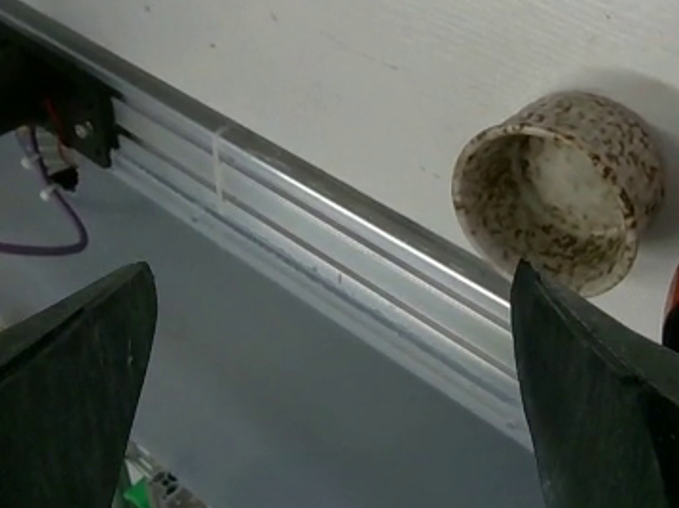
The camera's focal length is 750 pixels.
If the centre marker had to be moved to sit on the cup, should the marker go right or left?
Right.
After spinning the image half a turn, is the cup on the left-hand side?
Yes.
